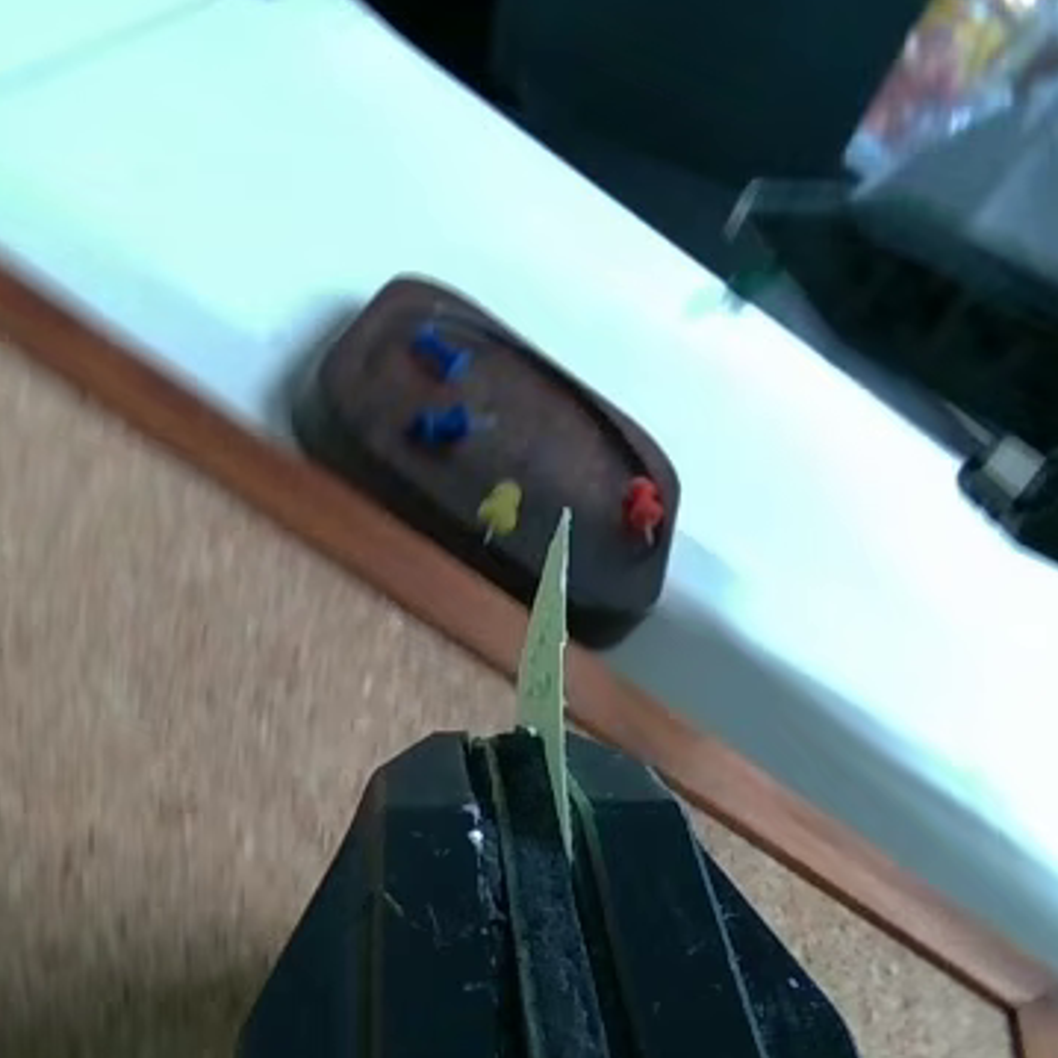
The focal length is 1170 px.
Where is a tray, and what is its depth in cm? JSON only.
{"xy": [561, 414], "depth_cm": 29.5}
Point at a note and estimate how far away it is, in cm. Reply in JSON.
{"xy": [549, 629], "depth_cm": 11.3}
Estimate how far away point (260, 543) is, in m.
0.201
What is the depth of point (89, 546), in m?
0.179
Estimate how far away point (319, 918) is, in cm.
7.3
